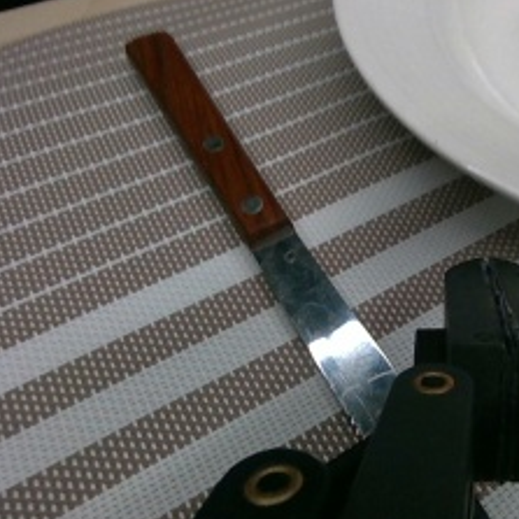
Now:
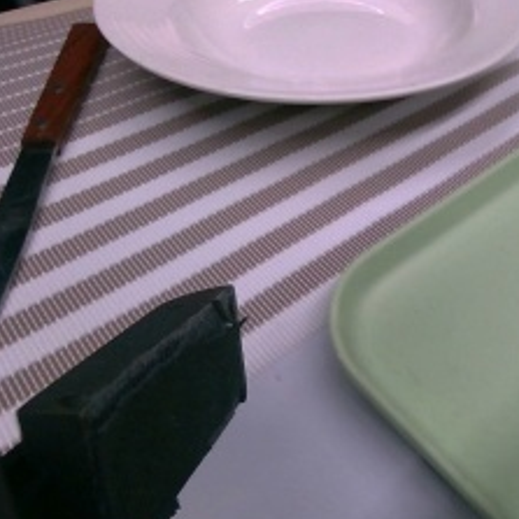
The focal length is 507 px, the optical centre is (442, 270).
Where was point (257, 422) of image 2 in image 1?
out of view
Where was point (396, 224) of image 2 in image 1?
out of view
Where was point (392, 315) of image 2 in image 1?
out of view
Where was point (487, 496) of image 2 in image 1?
out of view
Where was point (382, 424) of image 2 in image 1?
out of view
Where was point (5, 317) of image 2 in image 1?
out of view
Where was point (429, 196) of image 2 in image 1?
out of view
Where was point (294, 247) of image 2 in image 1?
out of view
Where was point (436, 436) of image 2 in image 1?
out of view
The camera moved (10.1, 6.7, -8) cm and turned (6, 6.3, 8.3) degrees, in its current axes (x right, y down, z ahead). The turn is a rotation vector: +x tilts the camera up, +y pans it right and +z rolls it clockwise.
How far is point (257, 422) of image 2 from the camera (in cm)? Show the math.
Same point in image 1: out of view, so can't triangulate
Depth ≈ 15.1 cm
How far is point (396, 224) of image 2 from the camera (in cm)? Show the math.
Same point in image 1: out of view, so can't triangulate
Depth ≈ 20.4 cm
